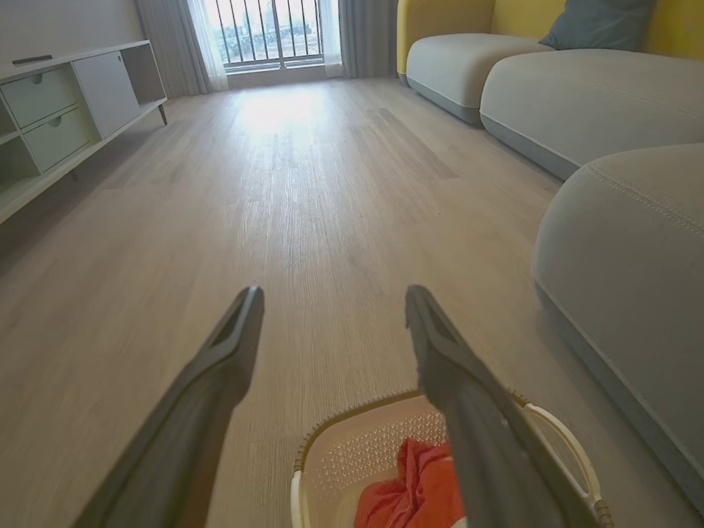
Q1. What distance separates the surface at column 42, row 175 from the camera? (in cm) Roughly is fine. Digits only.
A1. 114

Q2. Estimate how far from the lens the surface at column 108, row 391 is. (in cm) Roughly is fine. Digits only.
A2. 68

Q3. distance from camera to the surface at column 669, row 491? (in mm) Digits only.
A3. 485

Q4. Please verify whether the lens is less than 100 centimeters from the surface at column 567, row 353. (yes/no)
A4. yes

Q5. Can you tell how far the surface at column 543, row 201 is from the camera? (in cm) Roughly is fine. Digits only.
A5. 115

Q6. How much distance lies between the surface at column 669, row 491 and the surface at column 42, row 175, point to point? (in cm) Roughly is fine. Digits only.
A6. 172

